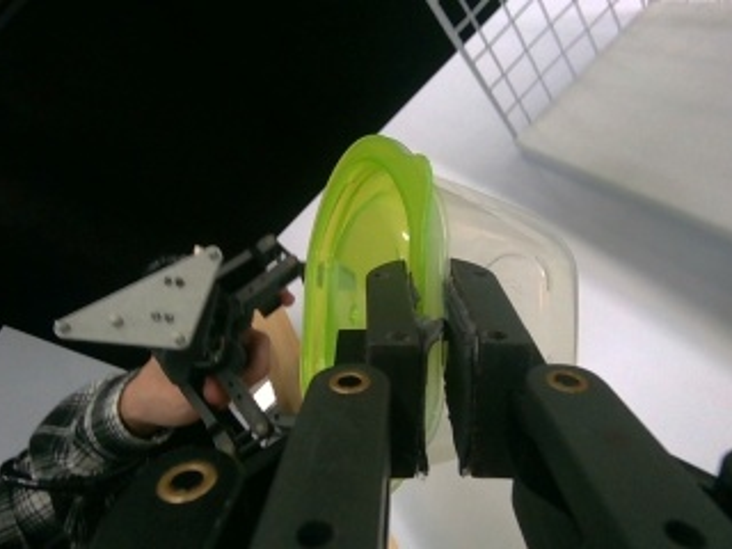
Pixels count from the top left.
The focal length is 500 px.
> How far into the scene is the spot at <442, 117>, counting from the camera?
About 49.3 centimeters.
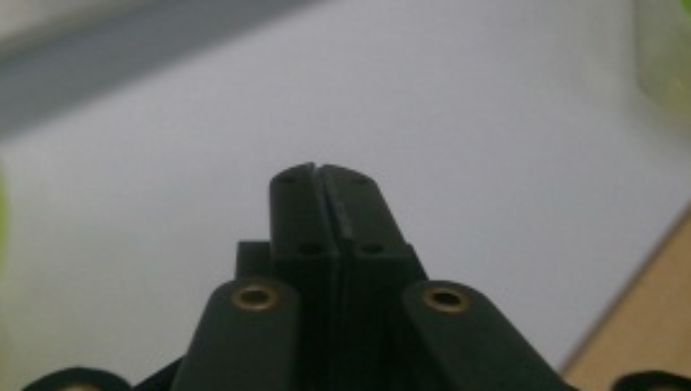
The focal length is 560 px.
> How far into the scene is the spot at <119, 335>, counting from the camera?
About 17.4 centimeters.
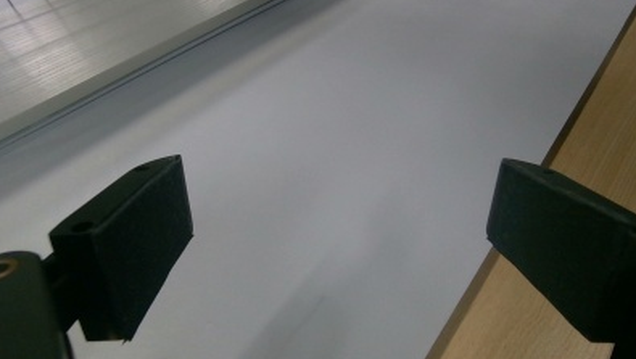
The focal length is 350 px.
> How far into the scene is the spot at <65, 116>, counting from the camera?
About 22.4 centimeters.
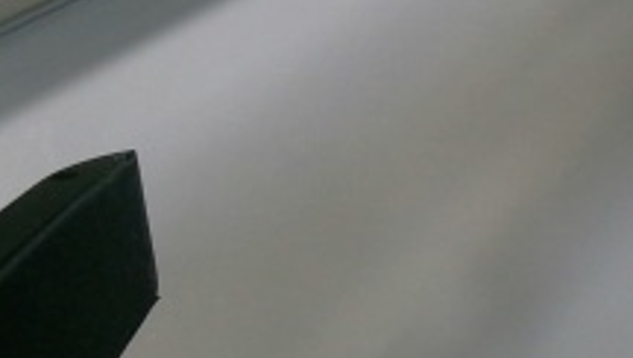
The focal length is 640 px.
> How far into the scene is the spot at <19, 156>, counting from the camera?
About 20.9 centimeters.
